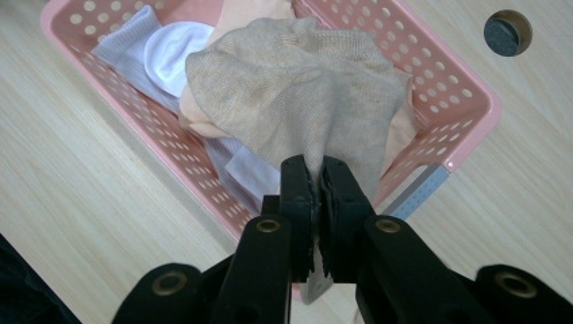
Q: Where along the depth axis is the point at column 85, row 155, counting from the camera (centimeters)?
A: It's about 29.6 cm away.
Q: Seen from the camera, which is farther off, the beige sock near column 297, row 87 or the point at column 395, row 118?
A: The point at column 395, row 118 is deeper.
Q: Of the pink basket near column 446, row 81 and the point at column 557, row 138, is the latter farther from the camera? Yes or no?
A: Yes
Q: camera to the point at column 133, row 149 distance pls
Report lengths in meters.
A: Approximately 0.296 m.
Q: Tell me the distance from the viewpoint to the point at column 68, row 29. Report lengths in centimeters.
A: Close to 23.3 cm.
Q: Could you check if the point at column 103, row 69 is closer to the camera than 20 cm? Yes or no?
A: No
